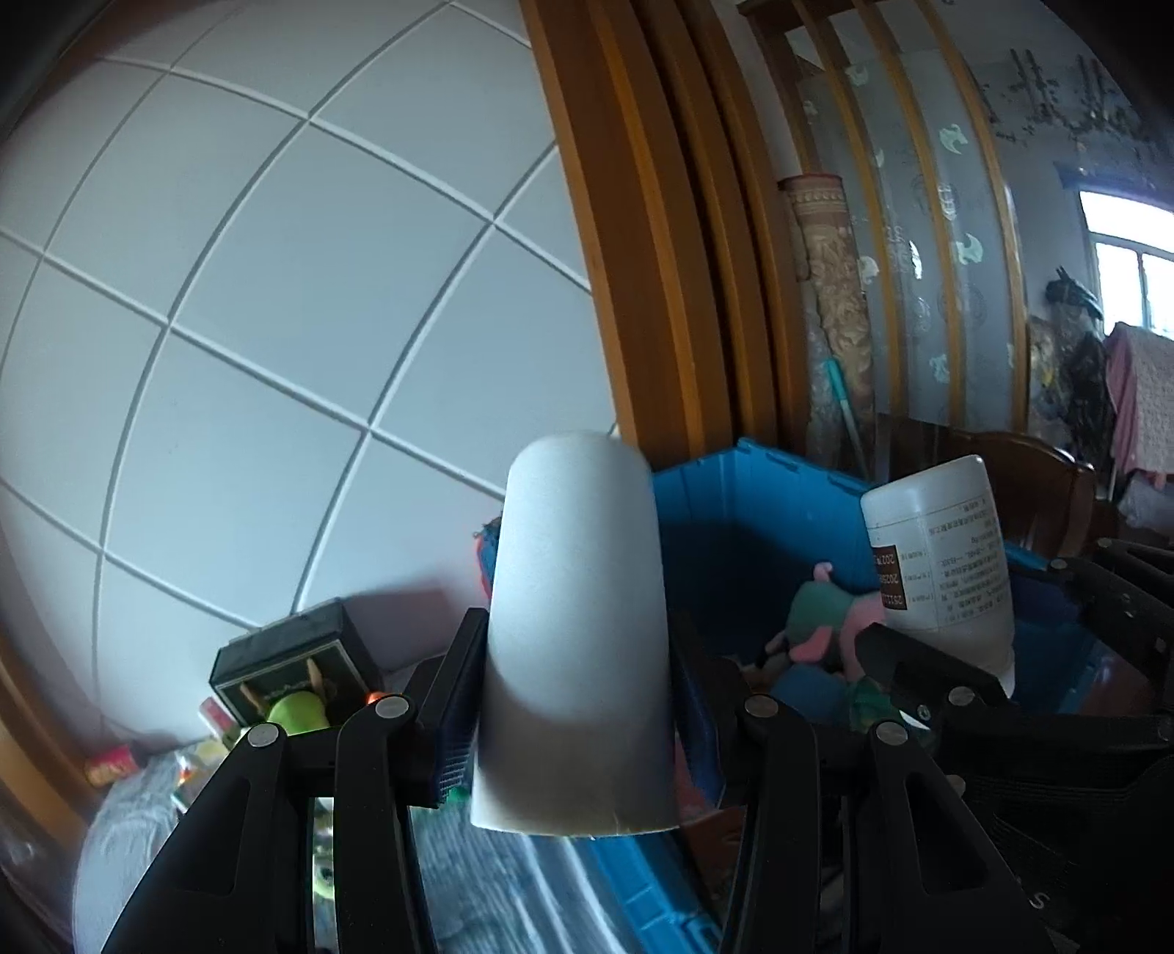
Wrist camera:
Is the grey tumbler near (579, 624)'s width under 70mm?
Yes
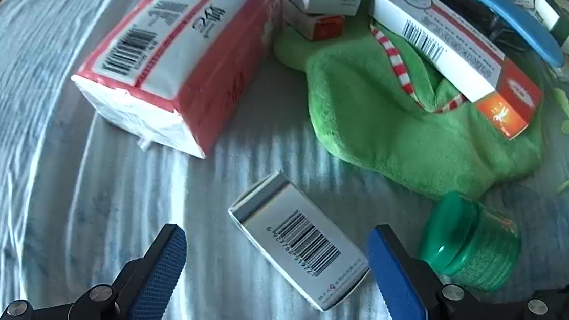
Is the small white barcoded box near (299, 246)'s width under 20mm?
No
